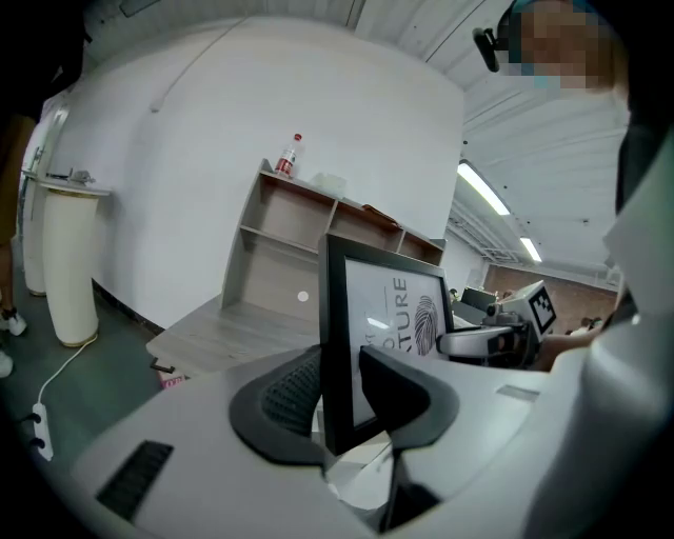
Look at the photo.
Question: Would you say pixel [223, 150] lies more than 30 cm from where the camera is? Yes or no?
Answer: yes

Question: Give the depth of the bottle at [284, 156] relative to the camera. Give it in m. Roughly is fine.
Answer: 0.55

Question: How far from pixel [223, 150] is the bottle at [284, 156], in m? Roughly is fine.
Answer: 0.35

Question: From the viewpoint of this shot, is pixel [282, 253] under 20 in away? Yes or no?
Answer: no

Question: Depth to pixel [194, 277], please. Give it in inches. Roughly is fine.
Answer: 24

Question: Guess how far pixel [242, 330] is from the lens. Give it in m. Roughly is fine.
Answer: 0.48

